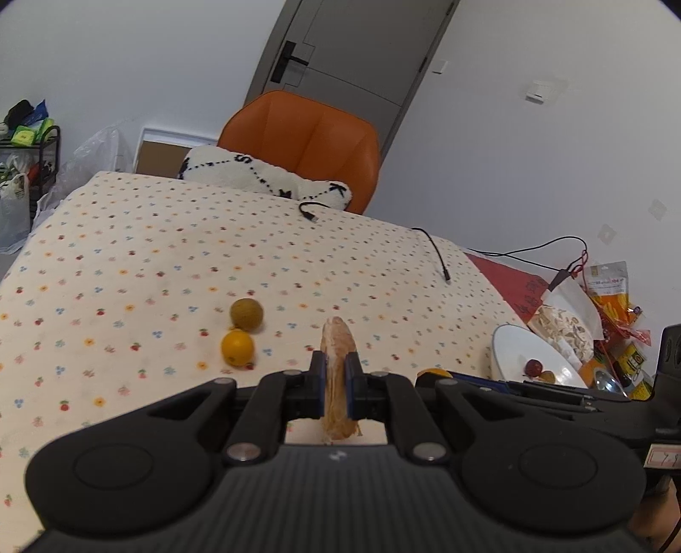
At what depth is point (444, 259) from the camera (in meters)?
0.58

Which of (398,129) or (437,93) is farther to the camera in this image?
(398,129)

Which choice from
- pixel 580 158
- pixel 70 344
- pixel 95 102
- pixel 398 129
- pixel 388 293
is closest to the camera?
pixel 70 344

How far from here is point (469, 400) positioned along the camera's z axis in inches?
3.43

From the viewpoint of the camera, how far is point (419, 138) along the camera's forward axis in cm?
154.1

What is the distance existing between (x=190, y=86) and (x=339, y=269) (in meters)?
1.46

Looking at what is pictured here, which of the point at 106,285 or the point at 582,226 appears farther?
the point at 582,226

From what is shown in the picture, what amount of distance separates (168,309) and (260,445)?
211 mm

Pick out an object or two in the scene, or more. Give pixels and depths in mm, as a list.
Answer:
- table (128, 263): 250 mm

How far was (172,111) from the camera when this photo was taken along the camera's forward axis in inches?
49.74

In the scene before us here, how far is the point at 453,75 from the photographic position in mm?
1314

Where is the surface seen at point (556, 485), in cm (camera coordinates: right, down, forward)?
(4.2, 3.9, 4.0)

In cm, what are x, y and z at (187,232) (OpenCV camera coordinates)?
(-17.1, -5.9, 32.9)

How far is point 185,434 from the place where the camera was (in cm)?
6.1

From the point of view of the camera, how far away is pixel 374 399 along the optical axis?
99 millimetres

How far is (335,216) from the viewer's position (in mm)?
539

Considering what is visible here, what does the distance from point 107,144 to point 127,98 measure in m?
0.31

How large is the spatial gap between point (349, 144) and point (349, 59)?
92.8 cm
